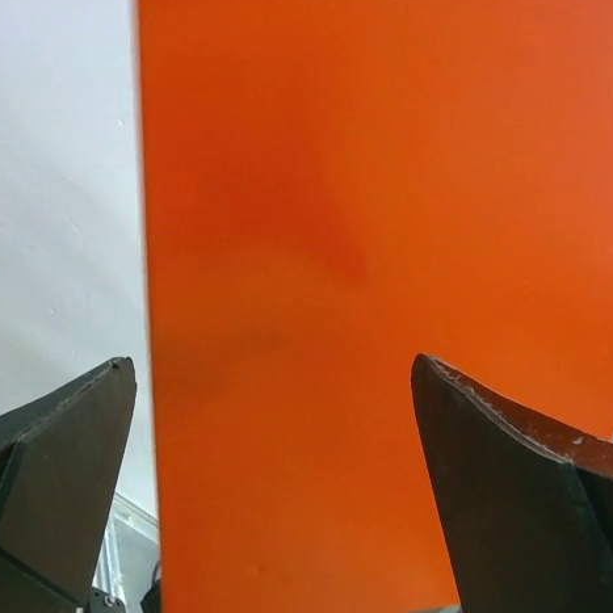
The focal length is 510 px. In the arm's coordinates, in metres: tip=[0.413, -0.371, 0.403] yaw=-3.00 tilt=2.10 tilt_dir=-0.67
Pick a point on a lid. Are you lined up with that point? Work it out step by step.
Lid: pixel (406, 246)
Where the gripper would land if lowered vertically: (271, 364)
Gap right in the image ≈ 0.000 m
Gap up in the image ≈ 0.005 m
Image right, in the arm's axes = (cos(yaw), sin(yaw)) = (cos(-3.00), sin(-3.00)) = (-0.990, -0.141)
Image up, in the arm's axes = (-sin(yaw), cos(yaw)) = (0.141, -0.990)
Move = gap right × image right + gap up × image up = 0.000 × (-0.990, -0.141) + 0.005 × (0.141, -0.990) = (0.001, -0.005) m
Target = tip + move = (0.413, -0.371) + (0.001, -0.005) = (0.414, -0.376) m
Distance to move = √(0.001² + (-0.005)²) = 0.005 m
Lined up (within 0.02 m)? 0.005 < 0.02, so yes
